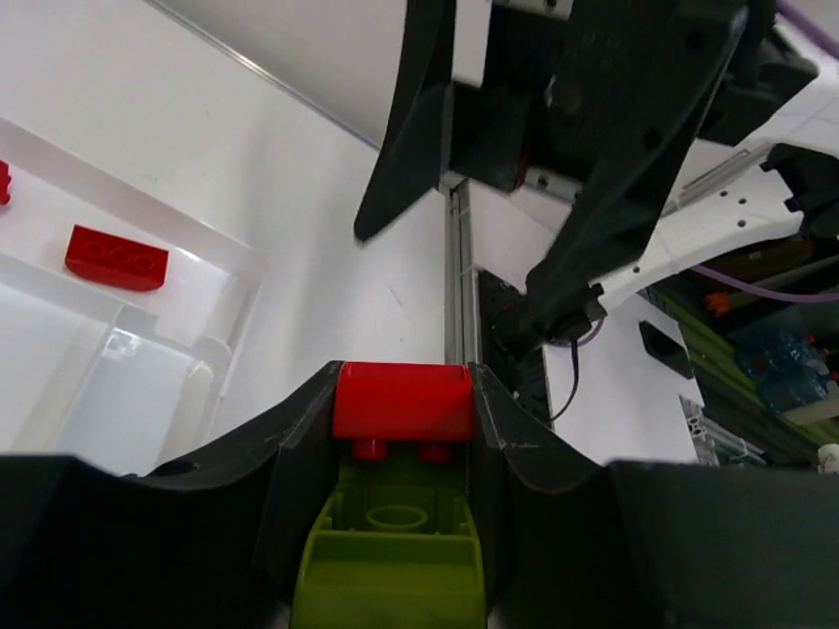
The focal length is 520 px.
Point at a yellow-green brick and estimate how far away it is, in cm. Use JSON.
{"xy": [388, 552], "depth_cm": 8.7}
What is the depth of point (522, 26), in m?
0.229
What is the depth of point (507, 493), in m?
0.069
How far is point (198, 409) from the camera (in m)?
0.376
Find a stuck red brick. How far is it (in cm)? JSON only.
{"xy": [404, 401], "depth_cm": 11.8}
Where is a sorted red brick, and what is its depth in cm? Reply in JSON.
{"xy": [118, 256], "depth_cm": 37.3}
